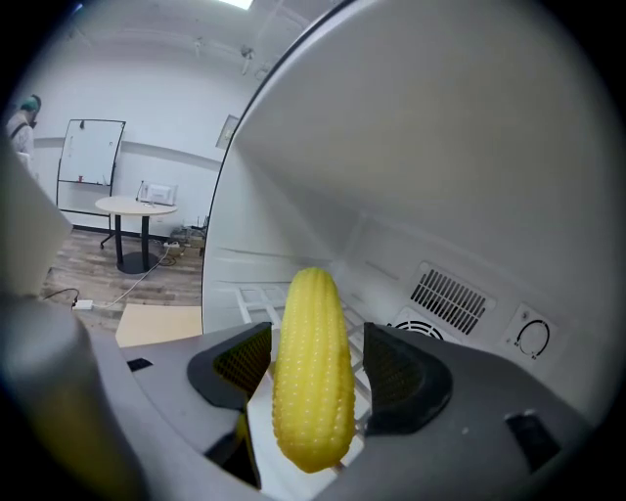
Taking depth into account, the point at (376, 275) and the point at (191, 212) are 2.78 metres apart.
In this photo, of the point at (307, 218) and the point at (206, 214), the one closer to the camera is the point at (307, 218).
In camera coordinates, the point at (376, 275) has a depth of 0.21 metres.
